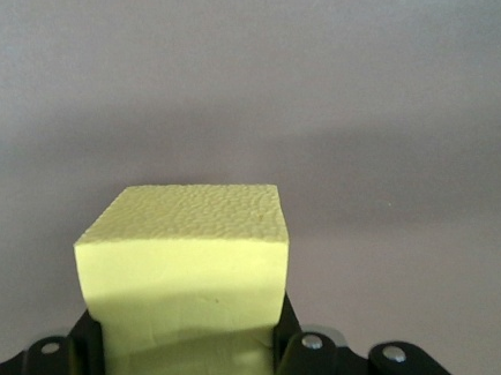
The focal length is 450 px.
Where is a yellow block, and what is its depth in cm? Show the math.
Position in the image: (182, 263)
Edges: (84, 298), (283, 298)
Size in pixels = 283 - 84 = 199 px
Actual size ~ 5.3 cm
Depth = focal length * actual size / size in pixels = 450 * 5.3 / 199 = 12.0 cm
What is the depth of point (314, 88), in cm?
25.8
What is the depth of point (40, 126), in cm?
27.3
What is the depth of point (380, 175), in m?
0.268
